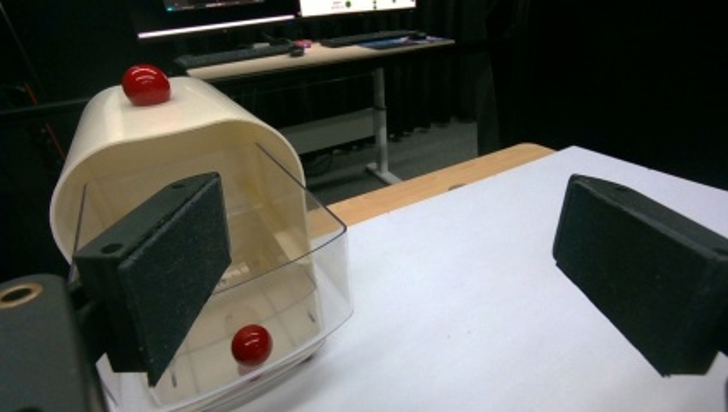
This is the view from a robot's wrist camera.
**Find the distance between the red knob located at (145,83) and the camera.
1. 0.22 metres
2. 0.32 metres**
1

**How far into the scene is the surface at (340,72), counting from the camera?
1. 0.74 metres
2. 1.23 metres**
2

**Of the surface at (424,308) and the surface at (342,196), which sits deeper in the scene?
1. the surface at (342,196)
2. the surface at (424,308)**
1

**quick check: the surface at (457,24) or the surface at (289,45) closer to cam?
1. the surface at (457,24)
2. the surface at (289,45)**
2

**How far into the scene is the surface at (503,332), counting from the camera?
1. 1.50 metres
2. 0.32 metres
3. 0.54 metres
4. 0.90 metres**
2

**Tell me how far into the scene the surface at (91,21) sits, measured from the camera.
1. 1.59 metres
2. 3.11 metres**
1

**The surface at (424,308) from the red knob located at (145,83), distance?
1. 0.08 metres
2. 0.29 metres
3. 0.04 metres
4. 0.15 metres**
2

